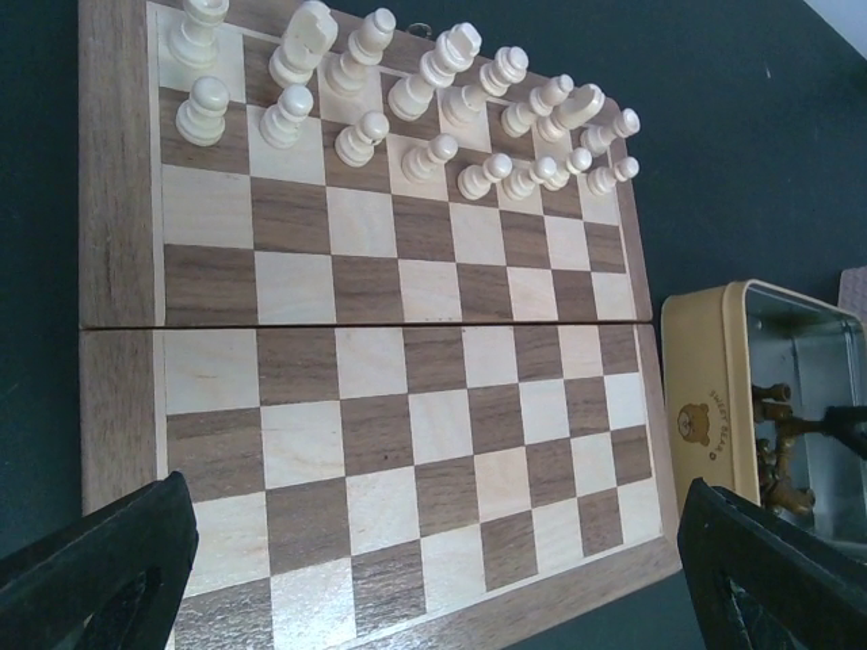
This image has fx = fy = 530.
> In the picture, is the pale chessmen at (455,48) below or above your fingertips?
above
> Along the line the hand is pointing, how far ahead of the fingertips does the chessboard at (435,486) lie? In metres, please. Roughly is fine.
0.10 metres
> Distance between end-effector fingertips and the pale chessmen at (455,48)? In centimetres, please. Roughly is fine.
18 centimetres
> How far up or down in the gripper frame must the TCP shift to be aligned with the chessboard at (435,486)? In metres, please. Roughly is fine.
down: 0.09 metres
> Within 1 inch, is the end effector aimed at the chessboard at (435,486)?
nope
